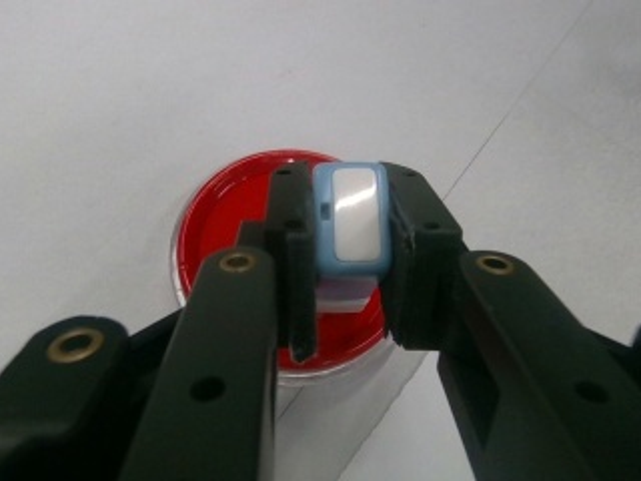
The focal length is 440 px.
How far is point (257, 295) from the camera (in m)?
0.070
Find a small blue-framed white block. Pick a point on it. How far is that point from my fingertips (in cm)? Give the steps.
Where the fingertips would meet: at (331, 221), depth ≈ 10.8 cm
Small blue-framed white block: at (349, 183), depth ≈ 10.0 cm
Forward = object depth − fingertip depth = 10.0 − 10.8 = -0.8 cm
Right of the fingertips ≈ 0.4 cm
Down from the fingertips ≈ -0.8 cm
Distance = √(forward² + right² + down²) = √((-0.8)² + 0.4² + (-0.8)²) = 1.2 cm
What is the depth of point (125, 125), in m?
0.164
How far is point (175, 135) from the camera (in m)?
0.166
